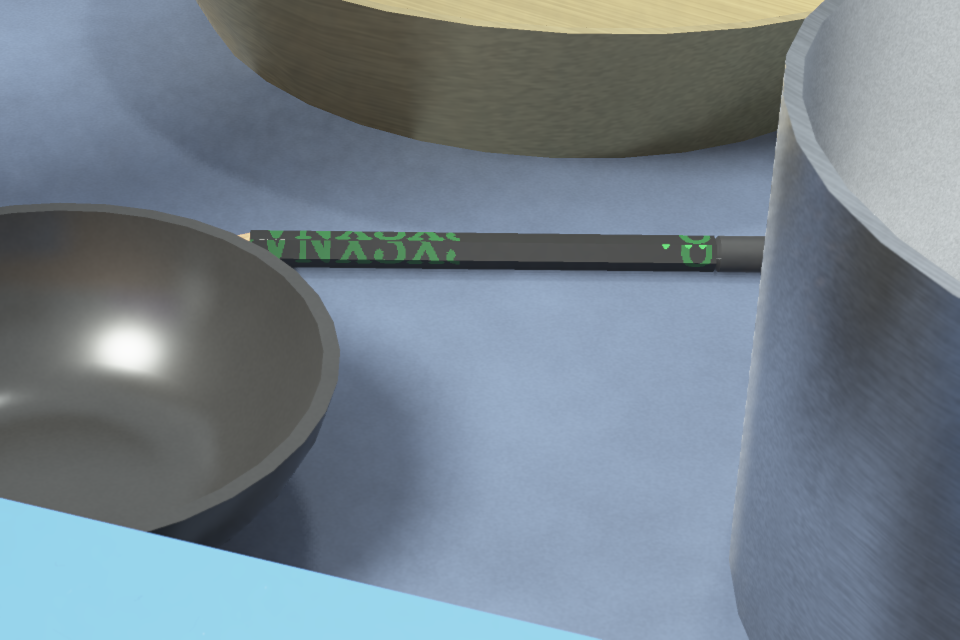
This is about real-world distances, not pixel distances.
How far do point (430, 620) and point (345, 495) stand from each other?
0.113 meters

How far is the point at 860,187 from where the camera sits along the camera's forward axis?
376mm

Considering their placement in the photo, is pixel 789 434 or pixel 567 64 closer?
pixel 789 434

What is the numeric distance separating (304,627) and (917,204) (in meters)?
0.183

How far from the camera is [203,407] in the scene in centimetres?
38.1

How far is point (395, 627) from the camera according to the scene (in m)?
0.260

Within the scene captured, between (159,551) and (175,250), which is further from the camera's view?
(175,250)

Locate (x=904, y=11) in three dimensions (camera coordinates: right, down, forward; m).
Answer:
(0.077, -0.056, 0.360)

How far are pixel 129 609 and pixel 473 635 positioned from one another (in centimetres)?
4.5

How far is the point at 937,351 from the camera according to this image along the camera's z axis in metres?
0.269

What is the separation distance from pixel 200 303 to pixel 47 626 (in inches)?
5.42

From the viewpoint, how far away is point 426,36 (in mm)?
449

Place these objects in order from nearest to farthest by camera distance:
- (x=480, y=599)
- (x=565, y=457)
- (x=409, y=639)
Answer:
(x=409, y=639), (x=480, y=599), (x=565, y=457)

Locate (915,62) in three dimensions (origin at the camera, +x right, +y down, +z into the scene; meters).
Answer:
(0.081, -0.048, 0.370)

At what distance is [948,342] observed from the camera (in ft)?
0.876

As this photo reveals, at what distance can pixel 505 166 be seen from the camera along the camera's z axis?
1.576ft

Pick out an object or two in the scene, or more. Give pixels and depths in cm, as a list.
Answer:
- pencil (512, 251): 43.6 cm

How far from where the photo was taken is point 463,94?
46.6 centimetres
